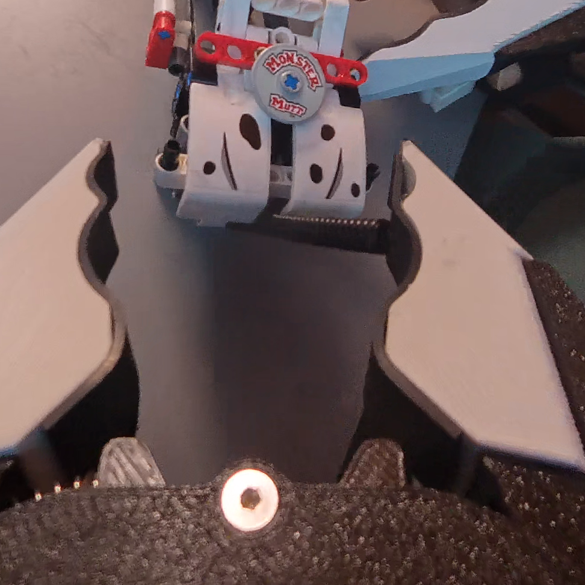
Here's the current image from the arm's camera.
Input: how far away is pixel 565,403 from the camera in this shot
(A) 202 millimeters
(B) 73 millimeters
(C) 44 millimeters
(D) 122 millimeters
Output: B
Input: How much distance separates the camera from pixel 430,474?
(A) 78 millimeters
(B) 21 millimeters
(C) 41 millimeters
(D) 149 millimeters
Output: A
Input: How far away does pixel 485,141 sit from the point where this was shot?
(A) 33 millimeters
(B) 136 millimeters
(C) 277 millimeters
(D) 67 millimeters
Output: C
